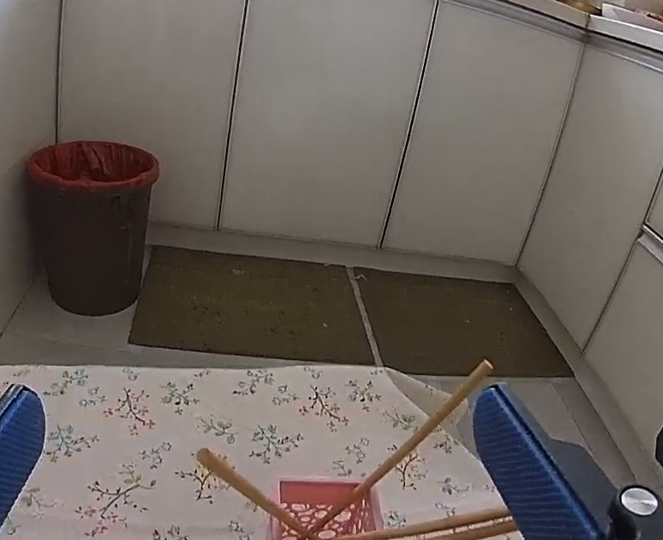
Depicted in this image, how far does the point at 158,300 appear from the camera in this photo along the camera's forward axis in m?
1.096

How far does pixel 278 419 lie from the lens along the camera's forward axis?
1.730 feet

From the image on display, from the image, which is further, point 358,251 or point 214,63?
point 358,251

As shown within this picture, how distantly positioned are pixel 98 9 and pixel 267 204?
58.8cm

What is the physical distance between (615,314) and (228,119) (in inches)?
36.49

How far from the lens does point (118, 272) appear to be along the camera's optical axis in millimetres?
989

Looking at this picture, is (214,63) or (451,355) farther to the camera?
(451,355)

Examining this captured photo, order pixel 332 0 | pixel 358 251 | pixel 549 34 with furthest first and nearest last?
pixel 358 251
pixel 549 34
pixel 332 0

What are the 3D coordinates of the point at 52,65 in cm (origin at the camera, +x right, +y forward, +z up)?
(-58.1, 94.8, 43.1)

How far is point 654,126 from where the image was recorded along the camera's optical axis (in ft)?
2.924

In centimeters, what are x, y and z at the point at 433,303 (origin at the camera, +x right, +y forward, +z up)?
(25.8, 131.8, -8.5)

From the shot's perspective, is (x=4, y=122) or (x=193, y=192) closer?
(x=4, y=122)

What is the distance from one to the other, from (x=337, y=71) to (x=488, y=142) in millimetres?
403

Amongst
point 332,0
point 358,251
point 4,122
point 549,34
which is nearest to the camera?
point 4,122

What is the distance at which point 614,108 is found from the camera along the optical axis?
1.018 meters

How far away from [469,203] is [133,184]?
808 mm

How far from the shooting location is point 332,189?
1229 millimetres

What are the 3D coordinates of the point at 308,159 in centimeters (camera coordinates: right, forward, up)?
(-5.0, 117.8, 24.7)

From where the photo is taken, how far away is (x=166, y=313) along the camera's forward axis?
1.063 metres

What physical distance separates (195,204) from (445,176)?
1.958 feet

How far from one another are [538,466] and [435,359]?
3.470 ft

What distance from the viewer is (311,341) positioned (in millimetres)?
1089

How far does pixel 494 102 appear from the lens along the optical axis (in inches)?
45.63
